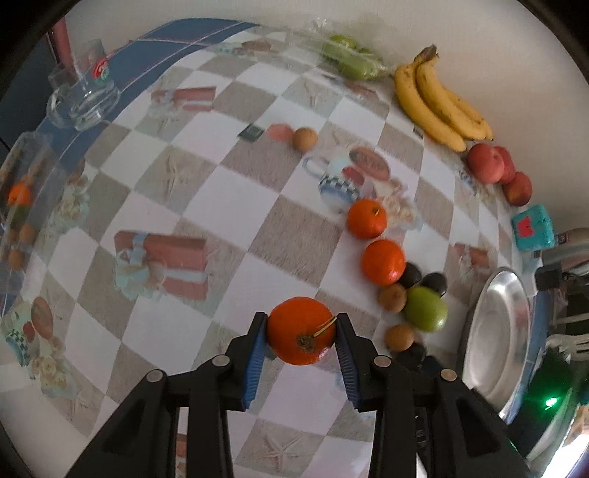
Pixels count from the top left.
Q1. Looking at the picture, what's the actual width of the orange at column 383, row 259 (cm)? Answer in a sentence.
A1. I'd estimate 3.9 cm.

